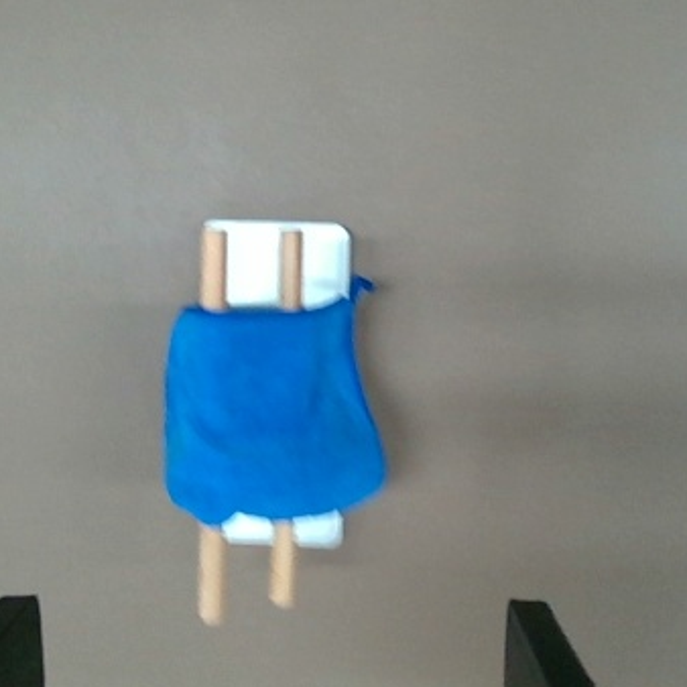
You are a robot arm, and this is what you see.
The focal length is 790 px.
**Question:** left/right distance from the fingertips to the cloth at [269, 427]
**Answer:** Approximately 2.3 centimetres left.

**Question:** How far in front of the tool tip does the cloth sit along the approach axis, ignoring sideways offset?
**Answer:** 30.9 centimetres from the fingertips.

